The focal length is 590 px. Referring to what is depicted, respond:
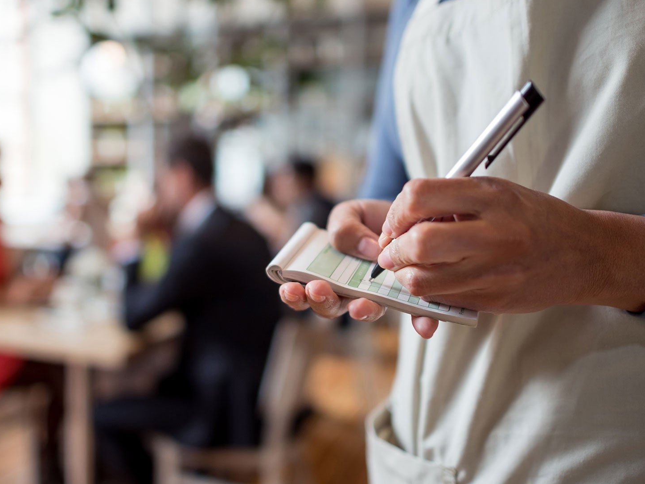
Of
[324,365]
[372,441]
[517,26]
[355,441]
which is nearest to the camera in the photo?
[517,26]

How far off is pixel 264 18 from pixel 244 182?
6.01 ft

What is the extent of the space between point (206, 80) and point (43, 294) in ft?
6.10

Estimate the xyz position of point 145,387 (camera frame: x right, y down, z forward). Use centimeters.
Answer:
(-100, 82, 329)

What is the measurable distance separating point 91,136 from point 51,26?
3.45 m

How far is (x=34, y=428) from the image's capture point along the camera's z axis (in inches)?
103

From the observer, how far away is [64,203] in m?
5.44

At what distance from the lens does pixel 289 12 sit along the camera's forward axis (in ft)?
14.5

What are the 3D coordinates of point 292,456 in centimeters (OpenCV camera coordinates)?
(-11, 77, 212)

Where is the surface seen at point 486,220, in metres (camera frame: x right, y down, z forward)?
(0.13, -0.02, 0.47)

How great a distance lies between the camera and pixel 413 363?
29.1 inches

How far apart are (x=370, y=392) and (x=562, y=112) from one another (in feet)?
11.9

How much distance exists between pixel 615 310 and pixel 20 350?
204 cm

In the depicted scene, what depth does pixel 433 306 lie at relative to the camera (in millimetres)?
569

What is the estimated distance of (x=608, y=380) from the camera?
0.61 metres

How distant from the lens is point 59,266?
14.4 feet

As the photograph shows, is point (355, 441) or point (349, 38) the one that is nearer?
point (355, 441)

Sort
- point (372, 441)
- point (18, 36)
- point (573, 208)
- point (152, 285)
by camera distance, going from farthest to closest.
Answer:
point (18, 36) → point (152, 285) → point (372, 441) → point (573, 208)

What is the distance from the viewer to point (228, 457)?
2059mm

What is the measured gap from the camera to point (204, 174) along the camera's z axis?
8.27ft

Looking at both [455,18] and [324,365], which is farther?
[324,365]

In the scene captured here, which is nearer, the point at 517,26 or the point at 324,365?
the point at 517,26

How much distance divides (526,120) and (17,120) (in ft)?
23.5
